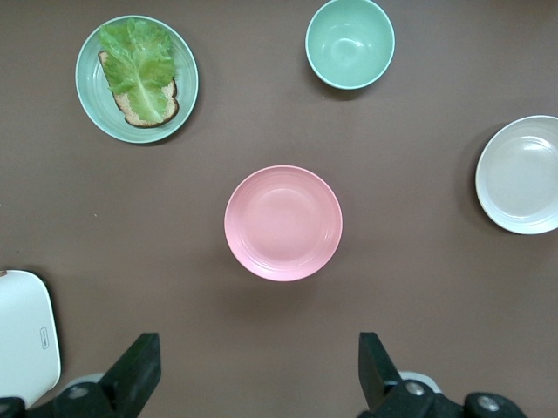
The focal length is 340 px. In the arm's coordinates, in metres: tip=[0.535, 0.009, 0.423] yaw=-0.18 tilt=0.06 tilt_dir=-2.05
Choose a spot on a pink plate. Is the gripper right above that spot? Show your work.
Pink plate: at (283, 219)
Where the gripper would land: (280, 211)
Gap right in the picture ≈ 0.005 m
Gap up in the picture ≈ -0.013 m
Picture right, in the arm's axes = (cos(yaw), sin(yaw)) = (cos(-0.18), sin(-0.18)) = (0.984, -0.179)
Picture up, in the arm's axes = (-sin(yaw), cos(yaw)) = (0.179, 0.984)
Move = gap right × picture right + gap up × picture up = 0.005 × (0.984, -0.179) + (-0.013) × (0.179, 0.984) = (0.003, -0.014) m
New position = tip + move = (0.535, 0.009) + (0.003, -0.014) = (0.538, -0.005) m
Length of the move = √(0.003² + (-0.014)²) = 0.014 m
Lined up (within 0.02 m)? 0.014 < 0.02, so yes
